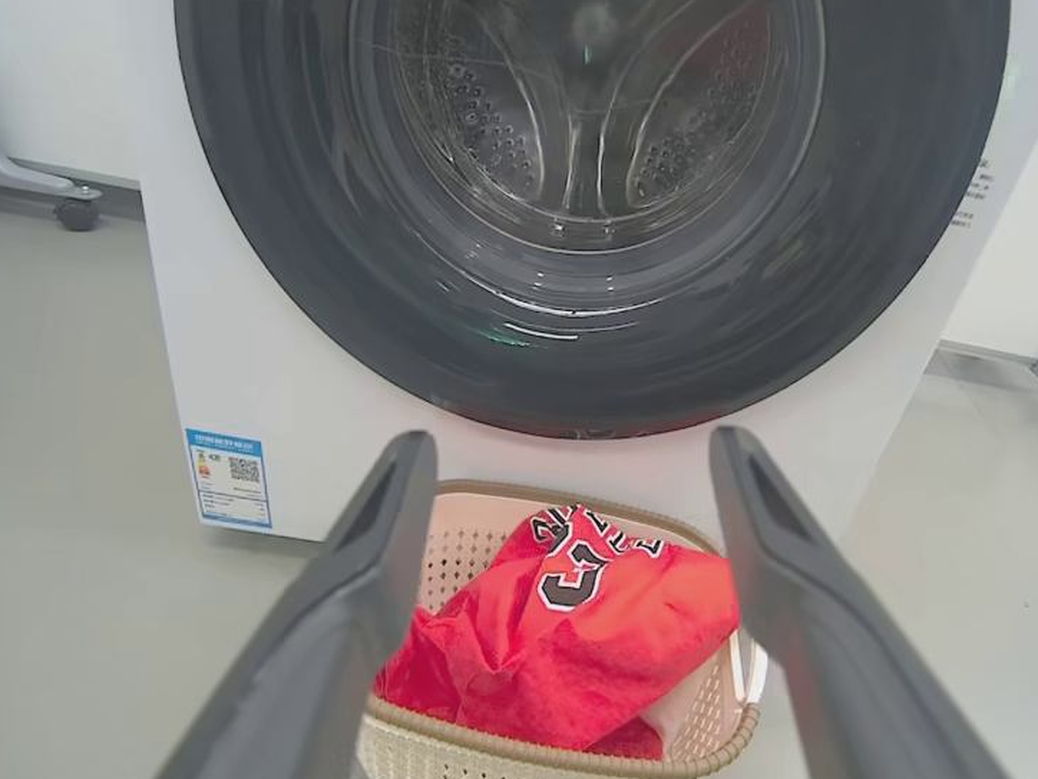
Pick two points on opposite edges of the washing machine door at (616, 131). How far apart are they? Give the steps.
True size ≈ 49.1 cm
Edges: (198, 131), (987, 131)
Size in pixels = 987 - 198 = 789 px
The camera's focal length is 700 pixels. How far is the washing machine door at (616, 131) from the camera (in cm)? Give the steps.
Distance = focal length · true size / size in pixels = 700 · 49.1 / 789 = 43.6 cm
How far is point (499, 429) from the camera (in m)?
0.564
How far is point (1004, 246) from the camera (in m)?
1.090
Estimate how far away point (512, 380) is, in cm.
52.3
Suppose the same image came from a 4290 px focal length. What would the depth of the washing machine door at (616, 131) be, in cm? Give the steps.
Distance = focal length · true size / size in pixels = 4290 · 49.1 / 789 = 267.0 cm
